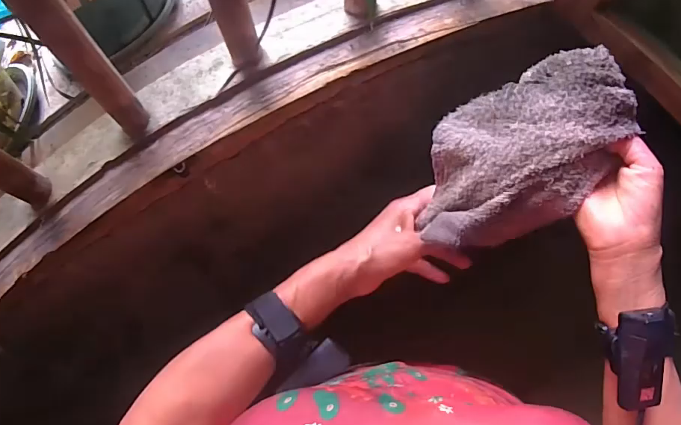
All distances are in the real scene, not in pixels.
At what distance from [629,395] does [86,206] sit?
45.8cm

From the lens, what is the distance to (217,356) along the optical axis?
325mm

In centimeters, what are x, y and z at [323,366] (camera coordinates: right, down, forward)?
(-1.5, 12.9, 37.5)

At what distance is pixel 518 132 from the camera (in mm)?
305

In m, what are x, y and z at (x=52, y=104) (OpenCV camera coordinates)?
(-0.357, -0.153, 0.484)

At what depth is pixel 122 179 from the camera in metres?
0.374

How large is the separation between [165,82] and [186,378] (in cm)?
26.0

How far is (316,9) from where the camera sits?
41.3cm

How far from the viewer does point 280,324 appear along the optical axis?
0.350 metres

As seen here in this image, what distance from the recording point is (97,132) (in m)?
0.382

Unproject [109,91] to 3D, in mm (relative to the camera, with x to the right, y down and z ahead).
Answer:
(-180, -102, 321)

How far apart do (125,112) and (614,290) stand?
1.324ft

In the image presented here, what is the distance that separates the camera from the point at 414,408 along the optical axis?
0.786ft

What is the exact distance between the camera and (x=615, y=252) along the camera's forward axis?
0.920ft

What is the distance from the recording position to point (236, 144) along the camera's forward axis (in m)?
0.404
